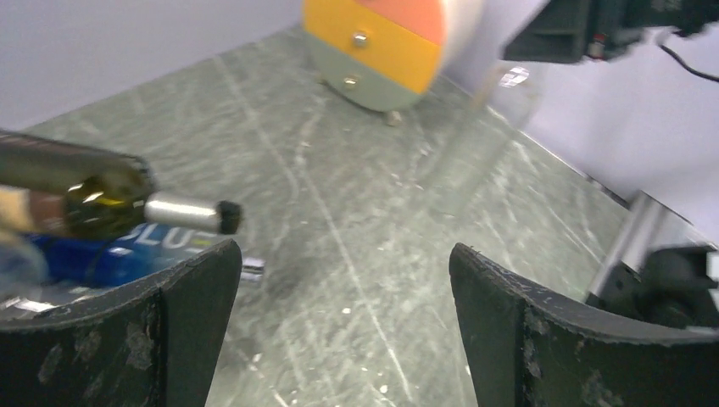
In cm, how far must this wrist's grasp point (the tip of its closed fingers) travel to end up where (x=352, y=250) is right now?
33.9

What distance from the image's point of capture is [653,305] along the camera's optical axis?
15.66 inches

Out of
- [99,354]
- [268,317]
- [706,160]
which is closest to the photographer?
[99,354]

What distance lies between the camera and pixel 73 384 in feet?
0.202

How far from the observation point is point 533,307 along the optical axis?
8.4 cm

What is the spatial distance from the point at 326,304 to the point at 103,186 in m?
0.262

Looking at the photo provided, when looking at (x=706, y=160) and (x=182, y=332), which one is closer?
(x=182, y=332)

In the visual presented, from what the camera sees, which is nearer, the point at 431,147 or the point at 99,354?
the point at 99,354

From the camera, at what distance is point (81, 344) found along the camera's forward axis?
6.3 centimetres

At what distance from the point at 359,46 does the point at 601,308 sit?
50.0 centimetres

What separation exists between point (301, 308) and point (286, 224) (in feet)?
0.379

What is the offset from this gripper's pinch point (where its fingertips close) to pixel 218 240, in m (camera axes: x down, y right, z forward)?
(0.019, -0.143, 0.239)

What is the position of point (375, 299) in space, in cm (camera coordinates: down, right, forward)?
(11.6, 2.1, 45.4)

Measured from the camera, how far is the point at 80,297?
0.813 feet

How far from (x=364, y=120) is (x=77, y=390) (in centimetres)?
59.4

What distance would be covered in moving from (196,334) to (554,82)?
2.380 feet

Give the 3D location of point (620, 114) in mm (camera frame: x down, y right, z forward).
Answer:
(-154, 442, 612)

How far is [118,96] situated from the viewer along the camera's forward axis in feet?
1.827

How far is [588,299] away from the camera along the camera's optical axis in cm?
51.2

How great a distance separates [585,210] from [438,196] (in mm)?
262

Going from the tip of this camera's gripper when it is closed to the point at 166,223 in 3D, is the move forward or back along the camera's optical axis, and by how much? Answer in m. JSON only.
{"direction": "forward", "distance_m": 0.153}

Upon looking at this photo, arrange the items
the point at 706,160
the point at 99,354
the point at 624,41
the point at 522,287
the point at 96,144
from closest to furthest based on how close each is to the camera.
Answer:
the point at 99,354 < the point at 522,287 < the point at 624,41 < the point at 96,144 < the point at 706,160

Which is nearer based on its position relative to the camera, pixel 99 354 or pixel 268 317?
pixel 99 354

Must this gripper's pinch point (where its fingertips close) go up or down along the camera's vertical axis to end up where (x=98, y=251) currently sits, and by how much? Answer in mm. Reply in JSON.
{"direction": "down", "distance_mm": 23}

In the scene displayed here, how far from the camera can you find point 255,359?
0.392 meters

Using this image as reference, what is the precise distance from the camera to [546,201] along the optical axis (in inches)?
23.72

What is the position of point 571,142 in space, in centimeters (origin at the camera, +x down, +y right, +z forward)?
(-12.2, 40.5, 69.2)
